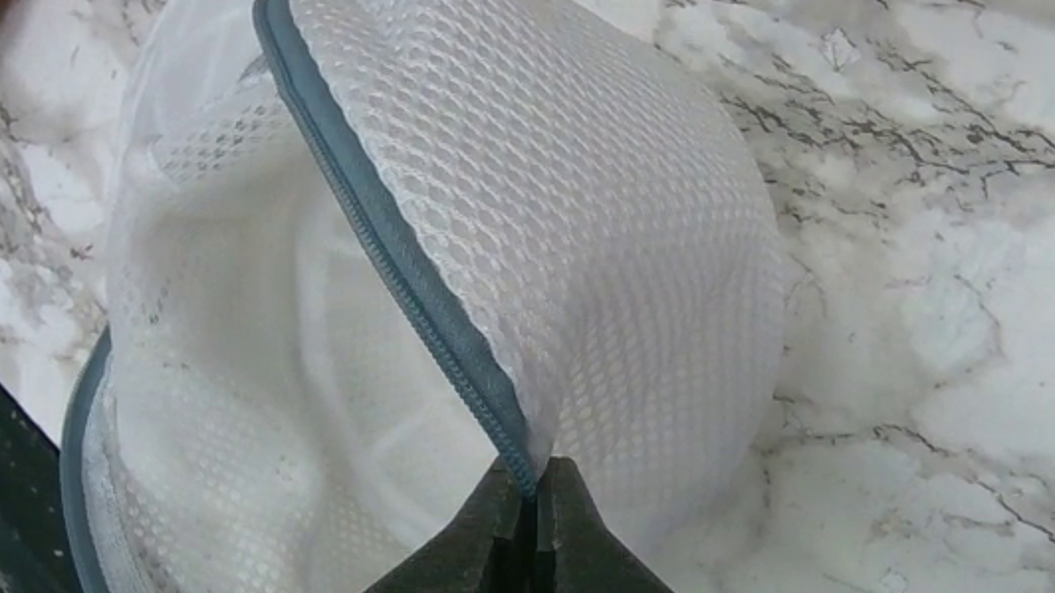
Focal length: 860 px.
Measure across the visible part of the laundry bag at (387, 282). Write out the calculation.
Real span ≈ 14.3 cm
Endpoints: (110, 233), (780, 352)
Span in pixels = √((780 - 110)² + (352 - 233)²) = 680 px
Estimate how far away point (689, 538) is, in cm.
24.2
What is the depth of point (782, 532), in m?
0.231
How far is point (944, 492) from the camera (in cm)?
21.4
